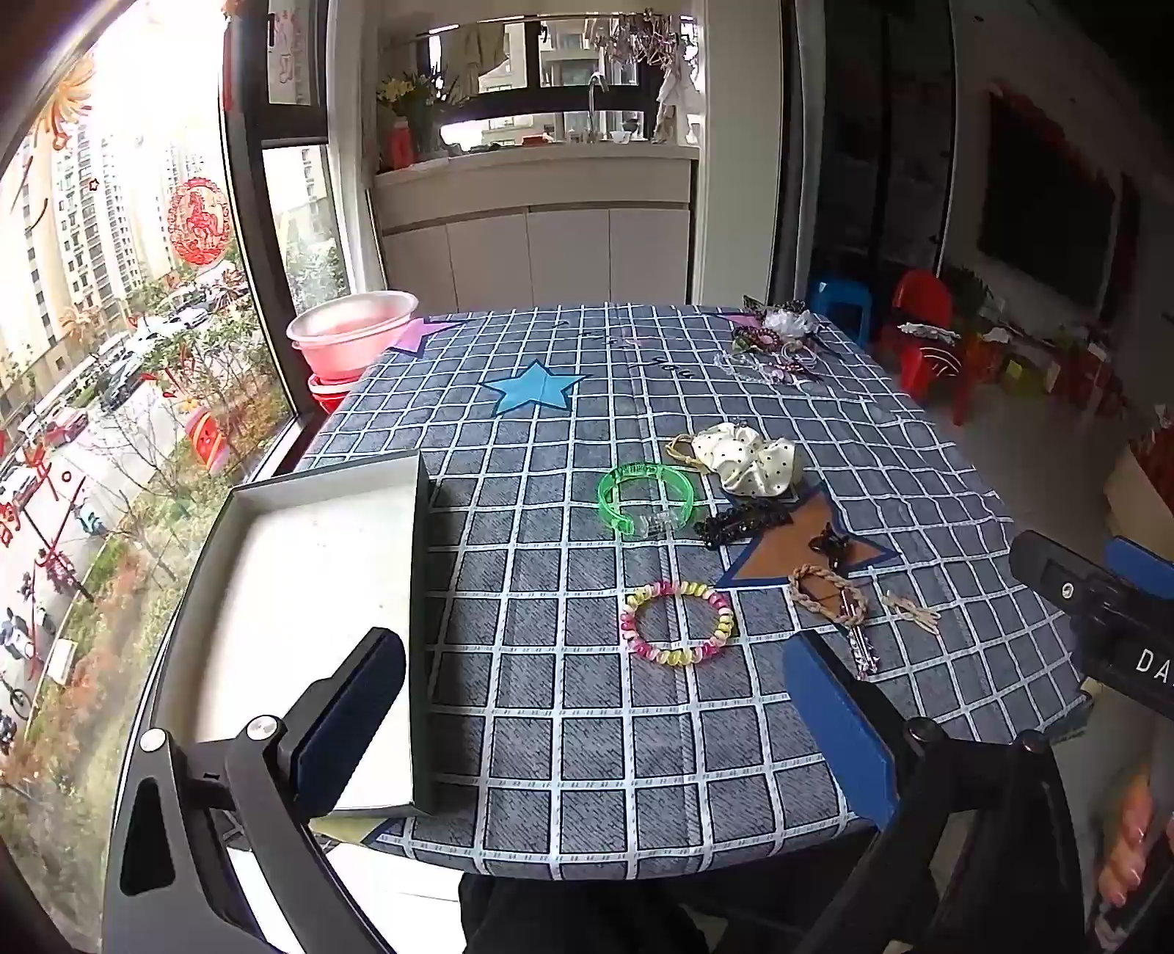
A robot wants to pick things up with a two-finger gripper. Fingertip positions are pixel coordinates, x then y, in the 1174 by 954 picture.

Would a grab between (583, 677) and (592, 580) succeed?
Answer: No

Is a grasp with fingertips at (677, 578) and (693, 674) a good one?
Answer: Yes

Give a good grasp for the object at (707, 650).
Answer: [[674, 574], [678, 681]]

